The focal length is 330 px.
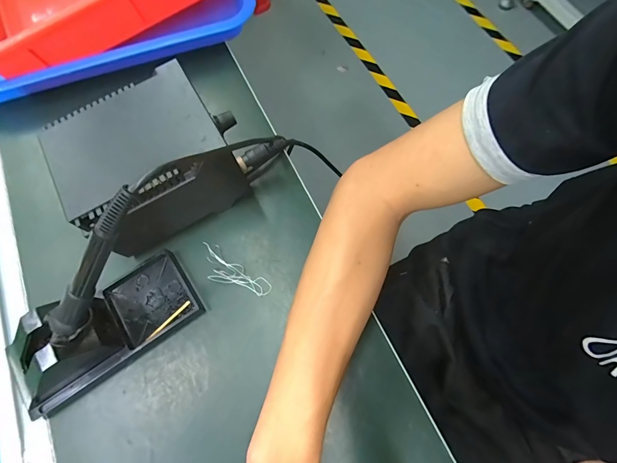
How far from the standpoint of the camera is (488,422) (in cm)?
41.0

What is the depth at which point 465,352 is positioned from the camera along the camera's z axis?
0.428 metres

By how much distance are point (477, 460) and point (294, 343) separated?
35.1 centimetres

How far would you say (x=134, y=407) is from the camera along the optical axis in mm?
284

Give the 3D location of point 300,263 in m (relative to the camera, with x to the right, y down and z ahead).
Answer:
(-0.008, 0.031, 0.323)

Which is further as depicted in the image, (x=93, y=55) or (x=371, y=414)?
(x=93, y=55)

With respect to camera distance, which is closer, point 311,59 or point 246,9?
point 246,9

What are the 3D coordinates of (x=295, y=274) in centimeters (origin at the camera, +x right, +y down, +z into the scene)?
(-1.3, 4.2, 32.0)

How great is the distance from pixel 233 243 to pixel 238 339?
0.093m

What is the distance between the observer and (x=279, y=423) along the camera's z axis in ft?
0.798

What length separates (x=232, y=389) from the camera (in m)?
0.292

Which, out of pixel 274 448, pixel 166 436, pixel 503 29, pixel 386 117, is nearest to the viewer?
pixel 274 448

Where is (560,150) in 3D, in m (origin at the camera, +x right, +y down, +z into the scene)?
(0.147, -0.047, 0.191)

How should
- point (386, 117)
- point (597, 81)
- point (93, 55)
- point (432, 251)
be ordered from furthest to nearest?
1. point (386, 117)
2. point (432, 251)
3. point (93, 55)
4. point (597, 81)

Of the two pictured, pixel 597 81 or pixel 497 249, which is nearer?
pixel 597 81

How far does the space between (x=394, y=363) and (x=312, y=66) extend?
1.292 meters

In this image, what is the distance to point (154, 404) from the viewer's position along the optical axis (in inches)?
11.23

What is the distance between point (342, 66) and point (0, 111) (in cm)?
117.2

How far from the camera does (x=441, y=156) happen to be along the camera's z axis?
23.3 centimetres

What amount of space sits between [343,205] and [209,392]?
0.203m

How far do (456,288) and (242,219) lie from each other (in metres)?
0.302

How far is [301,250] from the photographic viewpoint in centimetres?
32.7

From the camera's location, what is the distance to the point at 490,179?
0.741 feet
